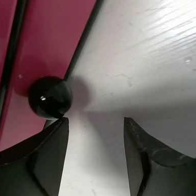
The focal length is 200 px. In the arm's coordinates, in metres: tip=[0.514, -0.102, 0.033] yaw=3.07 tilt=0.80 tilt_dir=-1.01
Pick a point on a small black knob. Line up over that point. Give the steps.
Small black knob: at (49, 97)
Where the gripper would land: (105, 116)
Gap right in the image ≈ -0.012 m
Gap up in the image ≈ 0.024 m
Image right, in the arm's axes = (cos(yaw), sin(yaw)) = (cos(3.07), sin(3.07)) = (-0.997, 0.072)
Image up, in the arm's axes = (-sin(yaw), cos(yaw)) = (-0.072, -0.997)
Move = gap right × image right + gap up × image up = -0.012 × (-0.997, 0.072) + 0.024 × (-0.072, -0.997) = (0.010, -0.025) m
Target = tip + move = (0.514, -0.102) + (0.010, -0.025) = (0.524, -0.127) m
Length of the move = √(0.010² + (-0.025)²) = 0.027 m
Lined up before the move (within 0.02 m)? 0.027 ≥ 0.02, so no
